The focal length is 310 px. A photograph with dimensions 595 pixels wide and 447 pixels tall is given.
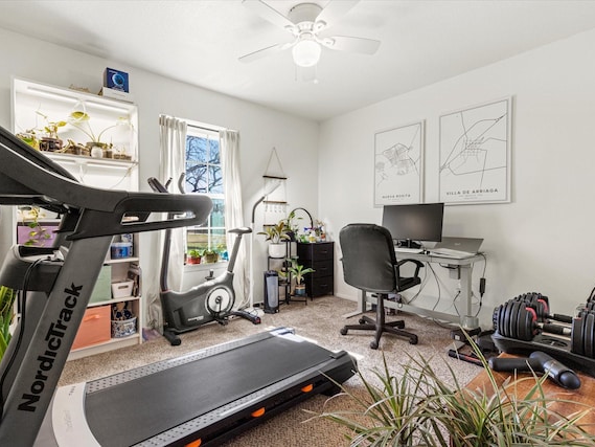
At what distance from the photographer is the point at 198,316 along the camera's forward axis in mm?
3008

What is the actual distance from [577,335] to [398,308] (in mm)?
2274

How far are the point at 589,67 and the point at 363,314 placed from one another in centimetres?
305

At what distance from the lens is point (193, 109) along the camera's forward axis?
347cm

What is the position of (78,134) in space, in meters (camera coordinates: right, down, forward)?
(-2.00, -0.81, 2.72)

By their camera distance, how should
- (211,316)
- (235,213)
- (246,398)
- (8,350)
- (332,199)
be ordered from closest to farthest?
(8,350) < (246,398) < (211,316) < (235,213) < (332,199)

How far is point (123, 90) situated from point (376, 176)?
9.92ft

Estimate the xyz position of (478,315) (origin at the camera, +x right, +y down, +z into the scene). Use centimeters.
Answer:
(183, 94, 321)

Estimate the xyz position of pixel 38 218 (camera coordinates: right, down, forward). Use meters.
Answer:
(-2.08, -0.04, 2.36)

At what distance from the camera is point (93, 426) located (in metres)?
1.30

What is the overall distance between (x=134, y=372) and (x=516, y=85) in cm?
396

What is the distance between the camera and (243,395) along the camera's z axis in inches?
62.6

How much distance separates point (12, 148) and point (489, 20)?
123 inches

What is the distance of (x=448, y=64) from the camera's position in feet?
10.3

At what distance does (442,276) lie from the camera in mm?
3562

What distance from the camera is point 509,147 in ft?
9.96

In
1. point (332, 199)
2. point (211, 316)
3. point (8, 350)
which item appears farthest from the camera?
point (332, 199)

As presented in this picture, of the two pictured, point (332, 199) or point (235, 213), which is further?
point (332, 199)

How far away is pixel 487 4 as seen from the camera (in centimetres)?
227

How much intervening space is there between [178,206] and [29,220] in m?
2.18

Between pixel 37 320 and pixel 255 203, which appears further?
pixel 255 203

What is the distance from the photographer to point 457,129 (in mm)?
3377

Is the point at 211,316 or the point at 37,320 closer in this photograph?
the point at 37,320
